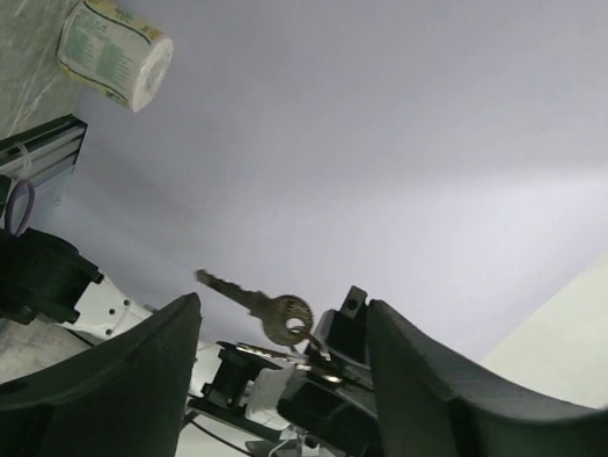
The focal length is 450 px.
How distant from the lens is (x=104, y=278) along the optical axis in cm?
47.2

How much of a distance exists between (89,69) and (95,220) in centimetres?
32.1

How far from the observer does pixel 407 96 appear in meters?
0.656

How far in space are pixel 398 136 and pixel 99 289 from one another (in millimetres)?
460

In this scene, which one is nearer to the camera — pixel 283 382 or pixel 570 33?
pixel 283 382

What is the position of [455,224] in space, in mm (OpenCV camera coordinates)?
(248, -6, 744)

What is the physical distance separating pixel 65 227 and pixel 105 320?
1.233ft

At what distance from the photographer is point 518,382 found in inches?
36.27

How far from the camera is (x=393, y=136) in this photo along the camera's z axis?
682mm

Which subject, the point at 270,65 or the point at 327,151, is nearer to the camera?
the point at 270,65

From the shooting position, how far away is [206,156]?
2.315 ft

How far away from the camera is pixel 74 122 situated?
652 mm

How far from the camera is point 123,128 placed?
691mm

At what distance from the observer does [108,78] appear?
20.15 inches

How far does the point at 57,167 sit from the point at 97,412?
68.5cm

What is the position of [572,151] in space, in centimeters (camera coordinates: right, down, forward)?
(40.2, -11.5, 68.1)

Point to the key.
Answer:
(258, 304)

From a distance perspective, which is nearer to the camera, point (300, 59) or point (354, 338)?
point (354, 338)
